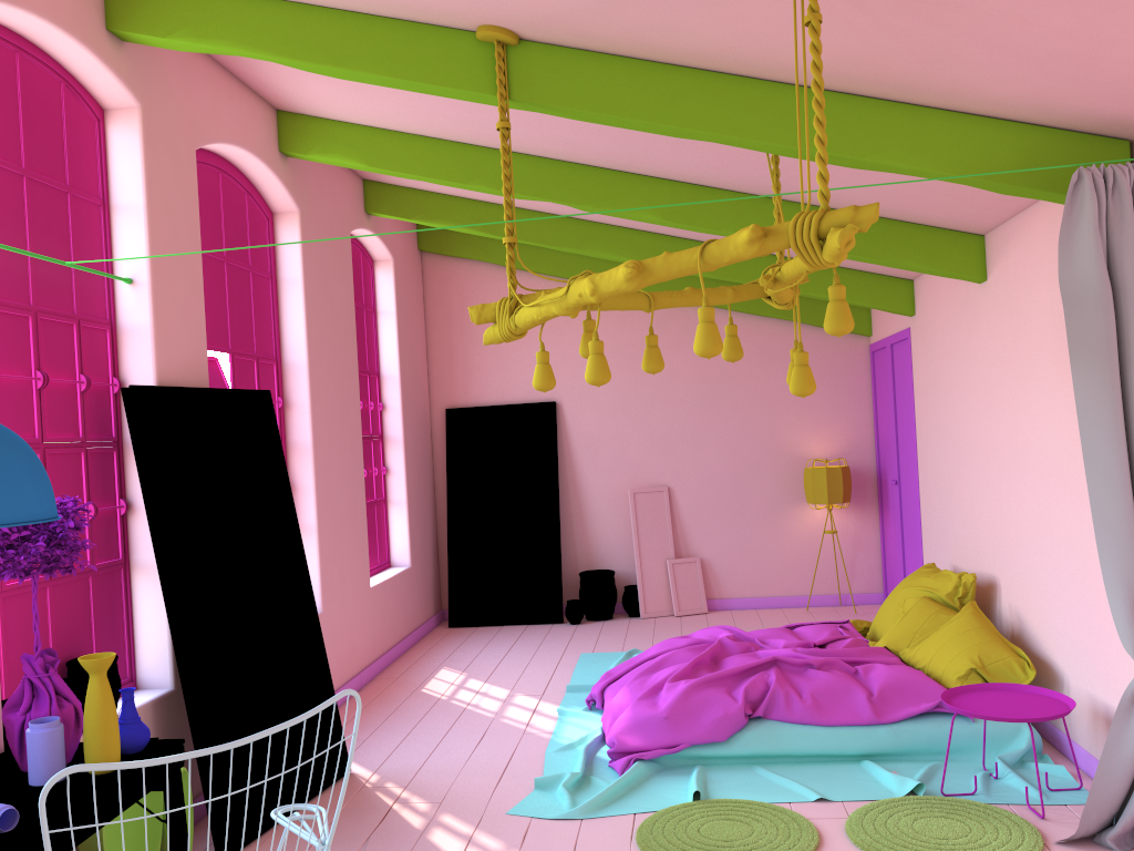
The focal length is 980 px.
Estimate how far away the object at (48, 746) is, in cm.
321.8
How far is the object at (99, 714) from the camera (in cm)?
327.1
